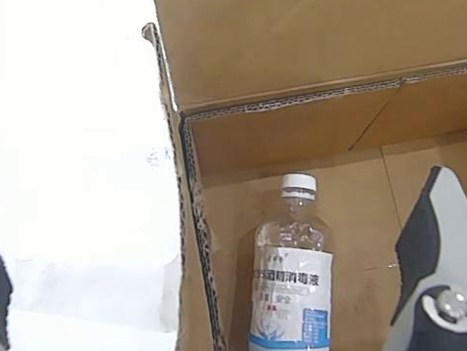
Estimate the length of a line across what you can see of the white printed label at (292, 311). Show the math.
True size: about 5.9 cm
Endpoints: (252, 308), (330, 314)
Apparent size = sqrt((330 - 252)^2 + (314 - 308)^2) = 78 px
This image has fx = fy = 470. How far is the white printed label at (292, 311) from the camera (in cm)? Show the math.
Depth = focal length * true size / apparent size = 470 * 5.9 / 78 = 35.6 cm
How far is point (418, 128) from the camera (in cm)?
41.8
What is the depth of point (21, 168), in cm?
47.1
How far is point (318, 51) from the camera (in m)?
0.286
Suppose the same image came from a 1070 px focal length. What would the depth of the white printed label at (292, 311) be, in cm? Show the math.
Depth = focal length * true size / apparent size = 1070 * 5.9 / 78 = 80.9 cm
